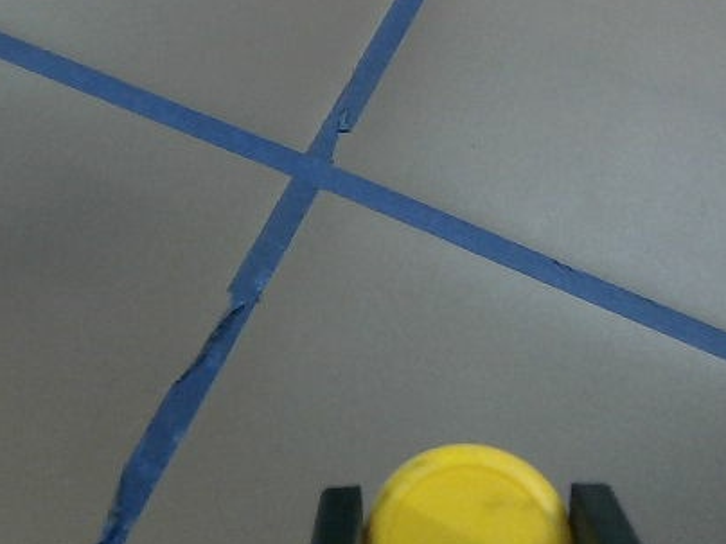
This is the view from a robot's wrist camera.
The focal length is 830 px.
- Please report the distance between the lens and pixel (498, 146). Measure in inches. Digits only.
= 11.9
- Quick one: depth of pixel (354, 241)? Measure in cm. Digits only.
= 27.7
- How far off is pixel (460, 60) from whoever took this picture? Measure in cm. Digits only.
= 31.7
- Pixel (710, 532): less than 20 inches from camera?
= yes
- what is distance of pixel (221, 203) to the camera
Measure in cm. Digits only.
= 27.6
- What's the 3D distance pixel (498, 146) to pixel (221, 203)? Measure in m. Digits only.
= 0.102
